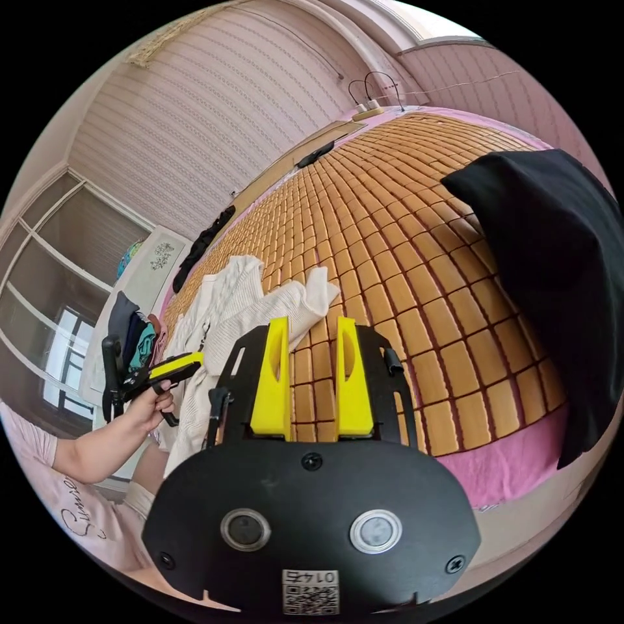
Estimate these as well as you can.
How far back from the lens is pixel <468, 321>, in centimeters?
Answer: Estimated at 11.2 cm.
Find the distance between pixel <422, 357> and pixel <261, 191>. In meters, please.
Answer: About 1.007 m.
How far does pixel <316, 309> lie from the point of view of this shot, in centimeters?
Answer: Estimated at 19.5 cm.
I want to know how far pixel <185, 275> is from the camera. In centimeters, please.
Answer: Estimated at 104.6 cm.
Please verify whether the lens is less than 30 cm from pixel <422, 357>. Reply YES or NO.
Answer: YES.
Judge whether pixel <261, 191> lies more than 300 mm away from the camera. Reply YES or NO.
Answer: YES.
